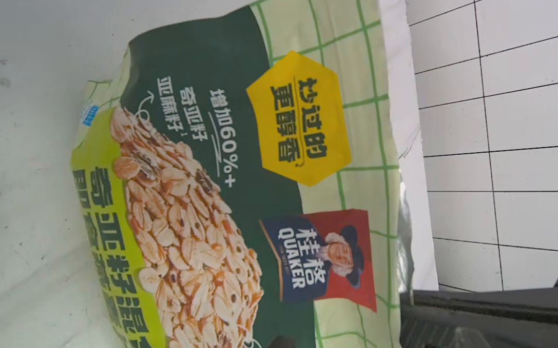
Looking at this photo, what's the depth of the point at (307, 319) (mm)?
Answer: About 154 mm.
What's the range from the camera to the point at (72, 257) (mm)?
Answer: Its depth is about 251 mm.
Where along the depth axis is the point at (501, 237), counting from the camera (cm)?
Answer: The camera is 48.4 cm from the point at (501, 237).
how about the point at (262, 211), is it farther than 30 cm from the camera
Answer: No.
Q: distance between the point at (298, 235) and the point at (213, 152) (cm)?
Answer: Estimated: 5.0 cm.
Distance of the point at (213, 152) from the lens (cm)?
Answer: Estimated at 15.9 cm.
